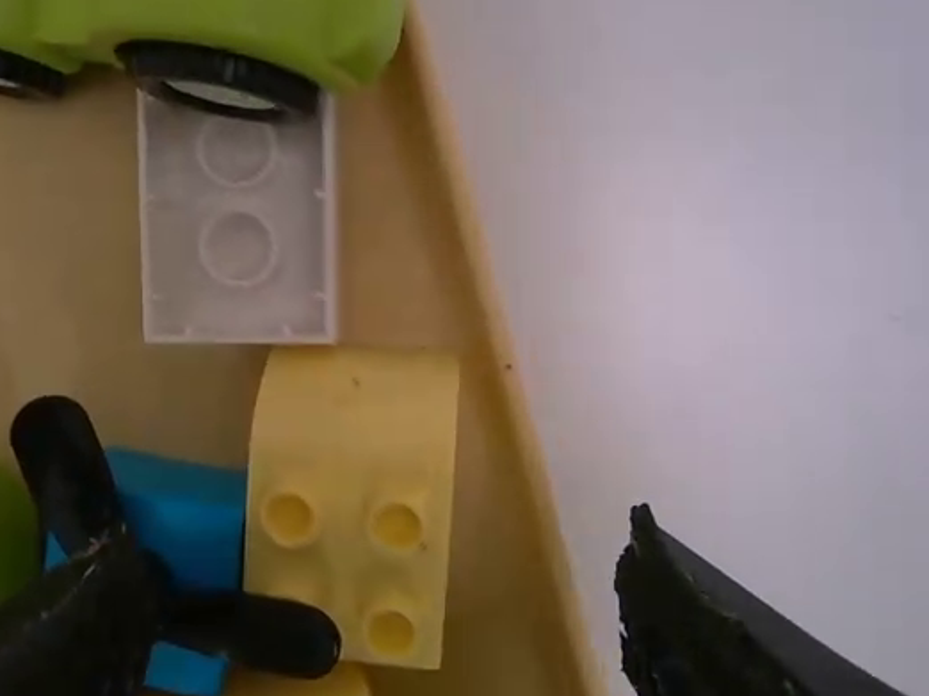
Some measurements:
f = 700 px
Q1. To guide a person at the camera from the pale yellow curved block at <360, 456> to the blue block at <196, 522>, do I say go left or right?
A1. left

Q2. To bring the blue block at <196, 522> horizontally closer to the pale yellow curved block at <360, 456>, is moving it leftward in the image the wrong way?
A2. yes

